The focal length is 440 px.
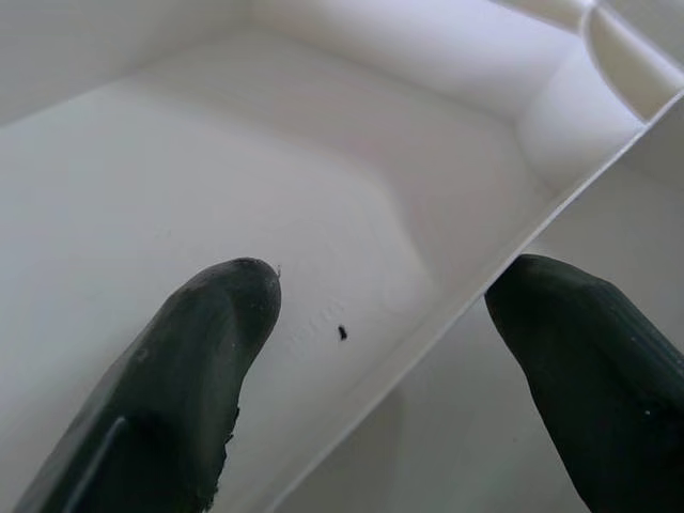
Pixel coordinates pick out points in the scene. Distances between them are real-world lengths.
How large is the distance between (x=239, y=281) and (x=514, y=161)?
118 millimetres

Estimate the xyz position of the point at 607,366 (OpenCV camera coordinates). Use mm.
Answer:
(39, 16, 63)

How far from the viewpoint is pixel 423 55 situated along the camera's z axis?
0.606 feet

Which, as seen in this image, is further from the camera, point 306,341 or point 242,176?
point 242,176

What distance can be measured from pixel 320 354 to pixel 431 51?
0.466 ft

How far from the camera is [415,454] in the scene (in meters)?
0.097

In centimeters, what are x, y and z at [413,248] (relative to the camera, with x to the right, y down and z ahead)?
(2.1, -0.2, 13.5)

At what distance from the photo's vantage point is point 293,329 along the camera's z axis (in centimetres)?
11.1

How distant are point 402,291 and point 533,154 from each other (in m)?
0.078

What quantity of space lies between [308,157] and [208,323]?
0.332ft

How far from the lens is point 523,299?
0.085m

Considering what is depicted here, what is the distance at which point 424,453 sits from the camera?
0.097 meters

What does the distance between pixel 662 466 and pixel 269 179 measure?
127 millimetres

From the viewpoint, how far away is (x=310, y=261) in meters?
0.125

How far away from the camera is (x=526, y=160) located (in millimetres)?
157

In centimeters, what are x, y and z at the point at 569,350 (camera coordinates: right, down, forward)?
(3.7, 1.6, 7.1)

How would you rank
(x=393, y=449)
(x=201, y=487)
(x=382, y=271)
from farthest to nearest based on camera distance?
(x=382, y=271), (x=393, y=449), (x=201, y=487)

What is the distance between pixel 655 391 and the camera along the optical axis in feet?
0.188

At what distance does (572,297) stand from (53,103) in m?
0.196

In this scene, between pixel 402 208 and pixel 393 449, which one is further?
pixel 402 208

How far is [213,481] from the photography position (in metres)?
0.070

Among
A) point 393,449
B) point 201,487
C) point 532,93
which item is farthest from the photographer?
point 532,93

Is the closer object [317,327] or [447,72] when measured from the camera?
[317,327]
